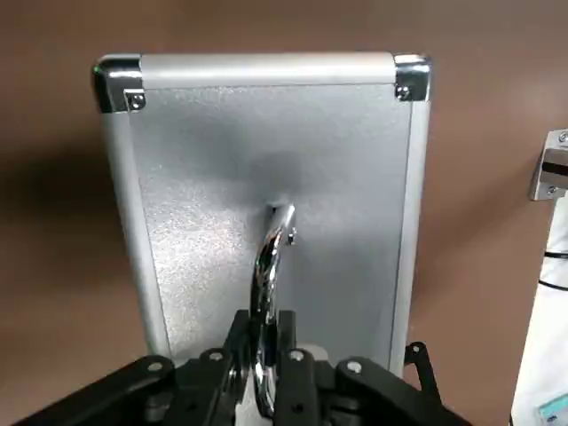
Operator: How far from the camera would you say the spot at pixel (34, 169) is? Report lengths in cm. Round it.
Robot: Roughly 29 centimetres.
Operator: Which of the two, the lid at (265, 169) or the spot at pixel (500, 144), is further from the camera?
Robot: My answer is the spot at pixel (500, 144).
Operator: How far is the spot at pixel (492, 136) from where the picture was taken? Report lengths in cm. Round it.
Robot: I'd say 36 centimetres.
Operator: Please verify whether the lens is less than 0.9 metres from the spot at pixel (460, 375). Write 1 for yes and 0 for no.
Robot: 1
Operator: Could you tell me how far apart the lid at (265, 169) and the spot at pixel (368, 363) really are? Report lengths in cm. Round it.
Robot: Best guess: 10 centimetres.
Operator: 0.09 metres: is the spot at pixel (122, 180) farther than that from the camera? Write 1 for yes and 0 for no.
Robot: 1
